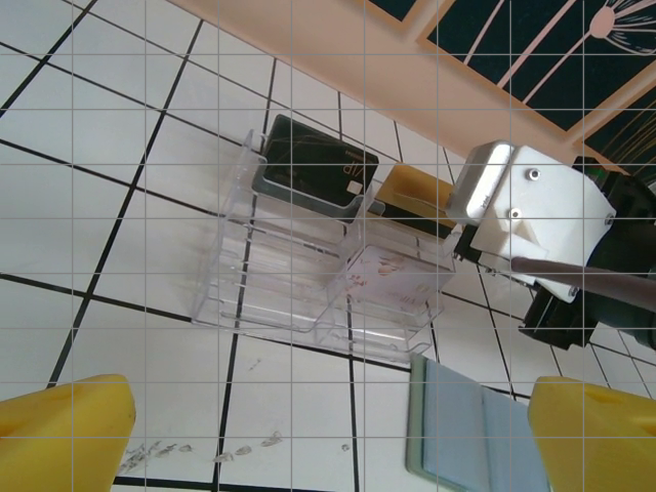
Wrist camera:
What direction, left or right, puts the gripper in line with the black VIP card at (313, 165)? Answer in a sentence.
Compared with the jaws, the black VIP card at (313, 165) is off to the left.

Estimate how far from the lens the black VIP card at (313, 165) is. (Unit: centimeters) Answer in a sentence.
The black VIP card at (313, 165) is at a depth of 29.1 cm.

